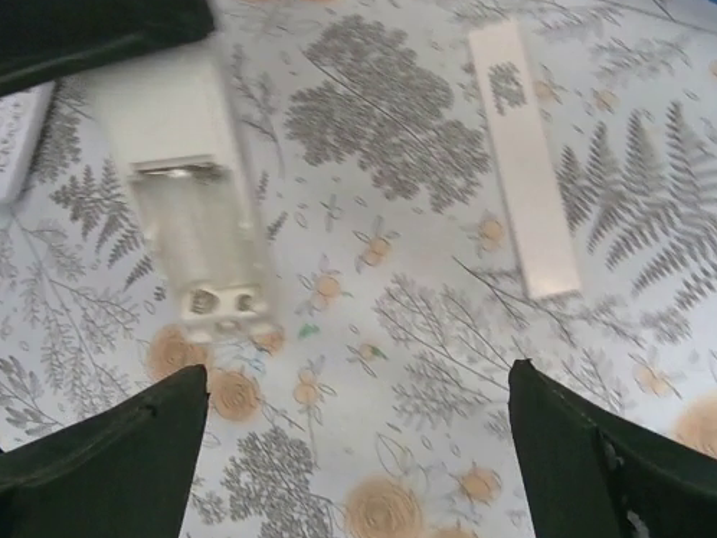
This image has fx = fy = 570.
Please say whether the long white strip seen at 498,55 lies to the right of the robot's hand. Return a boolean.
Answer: True
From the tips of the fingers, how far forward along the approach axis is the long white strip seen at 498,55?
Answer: Roughly 8.5 in ahead of the tips.
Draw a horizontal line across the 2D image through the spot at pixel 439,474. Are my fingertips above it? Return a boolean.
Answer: True.
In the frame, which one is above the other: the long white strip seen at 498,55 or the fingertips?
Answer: The long white strip seen at 498,55 appears above the fingertips in the frame.
